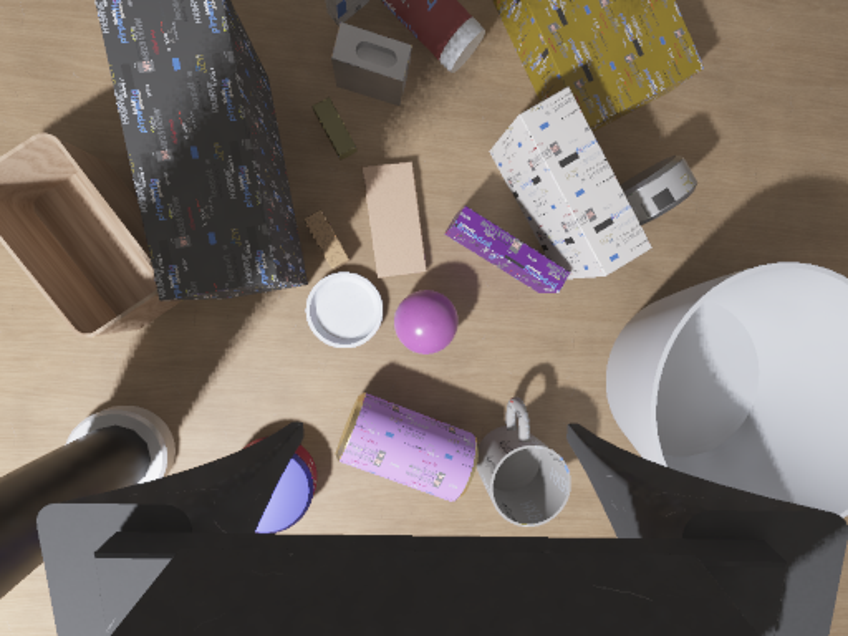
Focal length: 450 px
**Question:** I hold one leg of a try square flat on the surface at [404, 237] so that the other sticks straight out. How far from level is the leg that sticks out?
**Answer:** 90°

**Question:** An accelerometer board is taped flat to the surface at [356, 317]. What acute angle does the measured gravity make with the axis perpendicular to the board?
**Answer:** 0°

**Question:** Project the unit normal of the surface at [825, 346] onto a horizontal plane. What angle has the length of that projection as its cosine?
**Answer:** 13°

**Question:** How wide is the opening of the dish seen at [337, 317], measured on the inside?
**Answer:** 2.6 inches

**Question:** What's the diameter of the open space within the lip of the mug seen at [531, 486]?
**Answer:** 2.8 inches

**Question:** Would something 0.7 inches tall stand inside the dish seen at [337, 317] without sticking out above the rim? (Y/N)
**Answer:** N

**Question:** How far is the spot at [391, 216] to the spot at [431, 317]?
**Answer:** 4.4 inches

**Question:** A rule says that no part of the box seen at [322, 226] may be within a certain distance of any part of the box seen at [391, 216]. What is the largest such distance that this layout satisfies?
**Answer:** 1.0 inches

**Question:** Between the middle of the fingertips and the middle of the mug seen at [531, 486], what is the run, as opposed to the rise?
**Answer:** 7.1 inches

